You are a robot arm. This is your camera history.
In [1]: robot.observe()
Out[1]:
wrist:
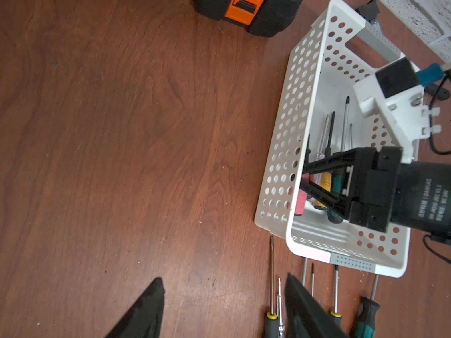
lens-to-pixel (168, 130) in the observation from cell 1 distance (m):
0.24
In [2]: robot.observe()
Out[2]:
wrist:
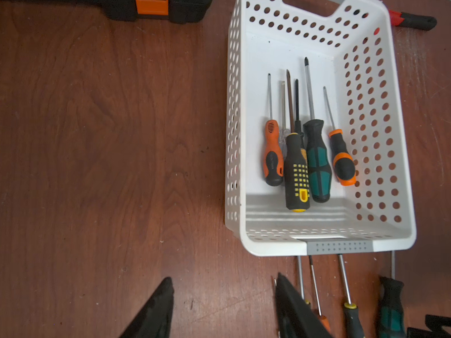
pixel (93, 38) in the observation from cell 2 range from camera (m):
0.24
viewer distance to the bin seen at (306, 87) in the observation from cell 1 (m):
0.24
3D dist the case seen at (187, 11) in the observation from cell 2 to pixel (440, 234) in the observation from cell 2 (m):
0.53
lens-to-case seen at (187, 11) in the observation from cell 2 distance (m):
0.25
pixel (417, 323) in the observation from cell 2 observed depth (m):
0.29
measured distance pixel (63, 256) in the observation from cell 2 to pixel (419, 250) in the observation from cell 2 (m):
0.51
